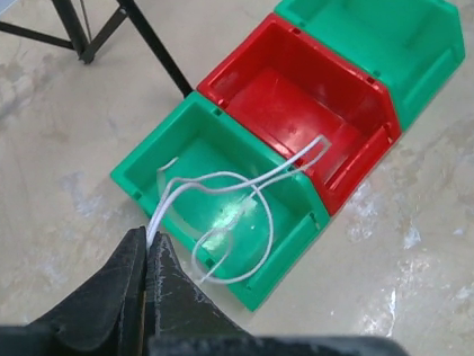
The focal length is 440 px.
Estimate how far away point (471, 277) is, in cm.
42.9
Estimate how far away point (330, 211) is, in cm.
42.3
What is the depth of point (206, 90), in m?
0.431
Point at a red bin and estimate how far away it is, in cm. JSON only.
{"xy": [282, 85], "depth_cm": 51.0}
